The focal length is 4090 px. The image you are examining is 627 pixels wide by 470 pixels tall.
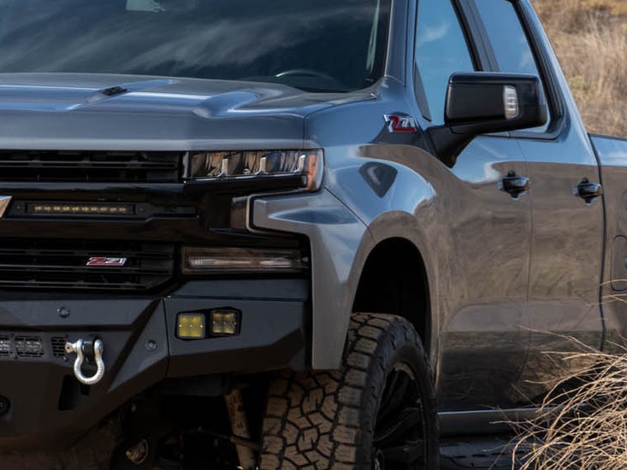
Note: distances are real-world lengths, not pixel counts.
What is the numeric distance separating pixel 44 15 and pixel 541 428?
2324 mm

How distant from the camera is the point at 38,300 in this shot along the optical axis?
1104 centimetres

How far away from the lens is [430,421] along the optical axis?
1261 cm

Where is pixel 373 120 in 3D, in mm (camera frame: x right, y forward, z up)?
(178, 12209, 340)

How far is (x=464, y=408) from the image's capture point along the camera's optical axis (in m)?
14.1

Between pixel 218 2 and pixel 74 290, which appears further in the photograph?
pixel 218 2

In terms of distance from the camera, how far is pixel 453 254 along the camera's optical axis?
1320 cm

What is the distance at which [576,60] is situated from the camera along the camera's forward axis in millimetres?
40980

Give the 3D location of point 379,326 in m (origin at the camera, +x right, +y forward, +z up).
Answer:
(0.19, 11.86, -0.26)

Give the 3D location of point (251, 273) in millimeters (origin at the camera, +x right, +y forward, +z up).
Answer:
(-167, 11101, -106)

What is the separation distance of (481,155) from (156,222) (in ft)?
9.99

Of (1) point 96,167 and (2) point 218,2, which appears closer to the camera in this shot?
(1) point 96,167

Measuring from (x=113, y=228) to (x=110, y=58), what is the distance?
2408 mm

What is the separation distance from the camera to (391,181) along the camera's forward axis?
12.1 m

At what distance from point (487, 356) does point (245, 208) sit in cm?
324

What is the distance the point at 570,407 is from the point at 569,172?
2626mm

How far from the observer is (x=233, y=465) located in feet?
41.0

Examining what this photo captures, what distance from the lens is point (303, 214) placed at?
11.1 meters

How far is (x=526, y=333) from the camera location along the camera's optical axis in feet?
48.1

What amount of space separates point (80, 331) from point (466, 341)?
115 inches
